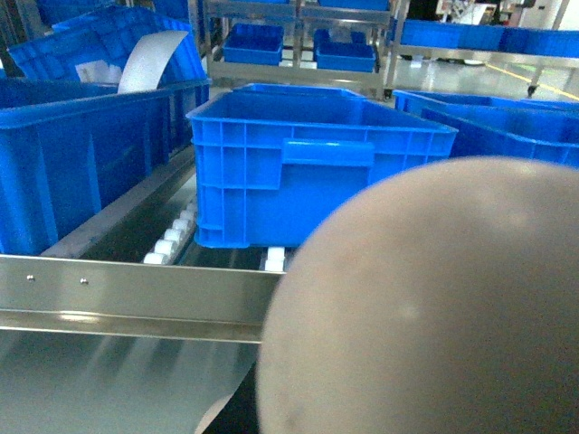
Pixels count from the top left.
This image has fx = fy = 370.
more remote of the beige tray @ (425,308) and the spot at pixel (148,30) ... The spot at pixel (148,30)
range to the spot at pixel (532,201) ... 2.6 in
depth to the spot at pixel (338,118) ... 33.0 in
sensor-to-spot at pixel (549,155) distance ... 16.8 in
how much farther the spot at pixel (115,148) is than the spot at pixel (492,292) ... 19.2 in
